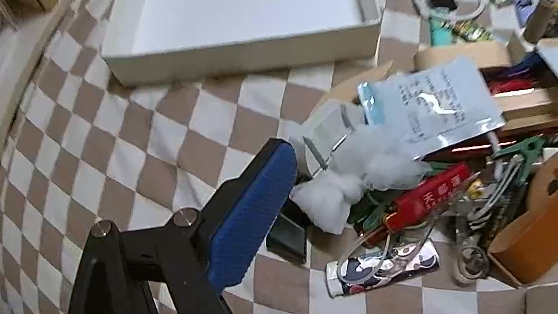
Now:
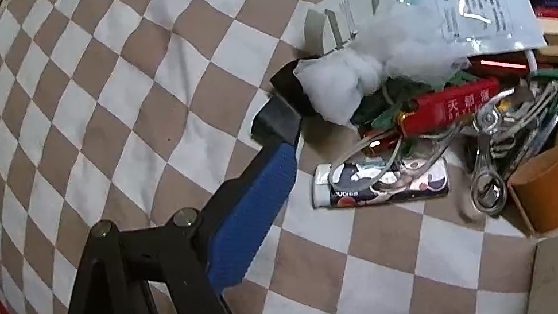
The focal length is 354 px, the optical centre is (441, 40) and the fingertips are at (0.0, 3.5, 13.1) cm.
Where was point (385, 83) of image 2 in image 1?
[367, 191]
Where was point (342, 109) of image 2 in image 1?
[336, 221]
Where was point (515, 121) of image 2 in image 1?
[485, 201]
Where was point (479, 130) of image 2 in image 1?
[455, 213]
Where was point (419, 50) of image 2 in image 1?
[389, 164]
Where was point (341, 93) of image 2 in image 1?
[332, 208]
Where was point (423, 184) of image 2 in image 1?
[417, 264]
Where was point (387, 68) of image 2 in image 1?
[365, 182]
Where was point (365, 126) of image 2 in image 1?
[359, 224]
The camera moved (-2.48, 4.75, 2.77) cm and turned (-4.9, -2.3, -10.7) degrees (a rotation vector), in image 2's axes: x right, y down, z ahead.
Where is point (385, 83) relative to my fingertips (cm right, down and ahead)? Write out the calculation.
In image 1: (367, 191)
Lens distortion: too large to triangulate
Depth ~ 21.4 cm
Right of the camera = (x - centre x) * depth / focal length = (385 - 441) * 21.4 / 354 = -3.4 cm
Down from the camera = (y - centre y) * depth / focal length = (83 - 40) * 21.4 / 354 = 2.6 cm
Offset = (right, down, depth) - fingertips = (-3.4, 2.6, 21.4) - (0.0, 3.5, 13.1) = (-3.4, -0.9, 8.3) cm
Would closing now pinch that exact spot? no
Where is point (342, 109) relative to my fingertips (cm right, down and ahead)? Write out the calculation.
In image 1: (336, 221)
Lens distortion: too large to triangulate
Depth ~ 17.9 cm
Right of the camera ~ -5.2 cm
Down from the camera ~ 3.6 cm
Offset = (right, down, depth) - fingertips = (-5.2, 3.6, 17.9) - (0.0, 3.5, 13.1) = (-5.2, 0.1, 4.8) cm
Would closing now pinch that exact spot? no
